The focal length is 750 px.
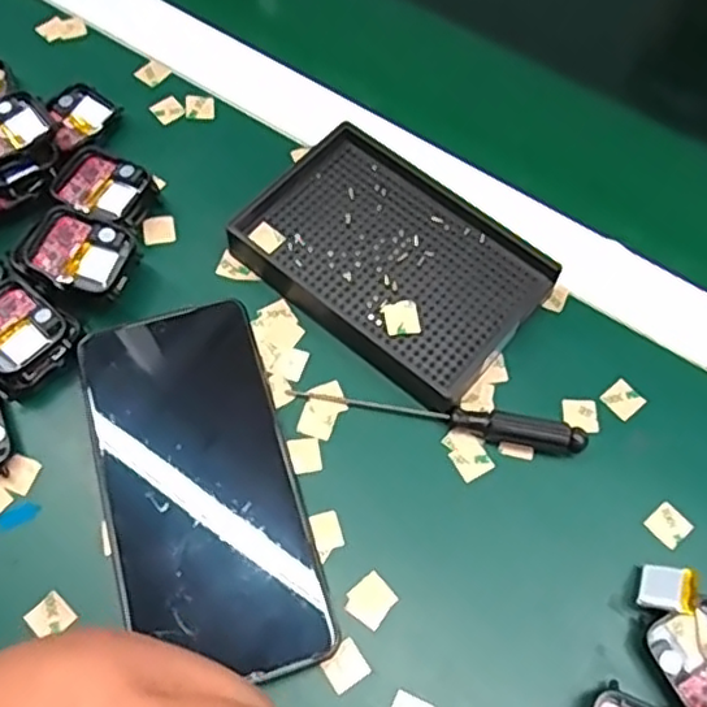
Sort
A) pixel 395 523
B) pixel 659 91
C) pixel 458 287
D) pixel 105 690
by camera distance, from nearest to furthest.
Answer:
pixel 105 690, pixel 395 523, pixel 458 287, pixel 659 91

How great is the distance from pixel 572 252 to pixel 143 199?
0.22 meters

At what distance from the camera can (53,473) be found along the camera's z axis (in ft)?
1.07

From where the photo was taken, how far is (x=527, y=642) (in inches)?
11.79

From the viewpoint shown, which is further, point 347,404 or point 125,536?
point 347,404

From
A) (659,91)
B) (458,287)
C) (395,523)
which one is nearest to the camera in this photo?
(395,523)

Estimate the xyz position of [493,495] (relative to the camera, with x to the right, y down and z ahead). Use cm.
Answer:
(6.1, 6.2, 32.8)

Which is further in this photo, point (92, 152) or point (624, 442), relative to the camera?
point (92, 152)

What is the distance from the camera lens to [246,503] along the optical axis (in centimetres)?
31.3

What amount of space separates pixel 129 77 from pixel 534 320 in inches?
10.46

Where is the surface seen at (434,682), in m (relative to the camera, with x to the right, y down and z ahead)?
(0.032, 0.128, 0.293)

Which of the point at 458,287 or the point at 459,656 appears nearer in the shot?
the point at 459,656

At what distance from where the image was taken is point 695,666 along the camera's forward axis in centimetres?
29.1

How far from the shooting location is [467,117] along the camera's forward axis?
4.047 ft

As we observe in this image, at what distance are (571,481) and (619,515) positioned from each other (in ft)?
0.08

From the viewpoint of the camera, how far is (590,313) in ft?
1.21

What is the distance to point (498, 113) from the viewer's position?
1.23 m

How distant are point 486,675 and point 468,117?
1079mm

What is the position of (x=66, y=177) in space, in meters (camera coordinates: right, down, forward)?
(-0.143, -0.088, 0.376)

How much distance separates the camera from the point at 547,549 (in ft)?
1.04

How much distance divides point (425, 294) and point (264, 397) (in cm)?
9.1

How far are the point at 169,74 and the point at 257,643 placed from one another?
1.032 feet

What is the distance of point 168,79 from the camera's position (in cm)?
43.1
